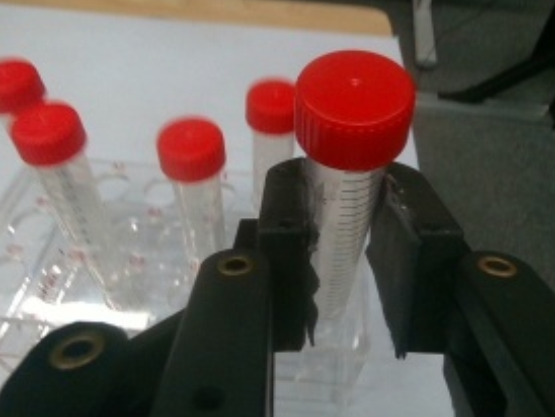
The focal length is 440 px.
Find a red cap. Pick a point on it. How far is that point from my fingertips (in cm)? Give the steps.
Where the fingertips would meet: pixel (331, 199), depth ≈ 11.2 cm
Red cap: pixel (355, 88), depth ≈ 6.5 cm
Ahead = object depth − fingertip depth = 6.5 − 11.2 = -4.7 cm
Right of the fingertips ≈ 0.0 cm
Down from the fingertips ≈ -1.9 cm
Distance = √(ahead² + right² + down²) = √((-4.7)² + 0.0² + (-1.9)²) = 5.1 cm
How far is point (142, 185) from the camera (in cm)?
19.7
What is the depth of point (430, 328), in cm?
7.9
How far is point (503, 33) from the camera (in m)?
1.663
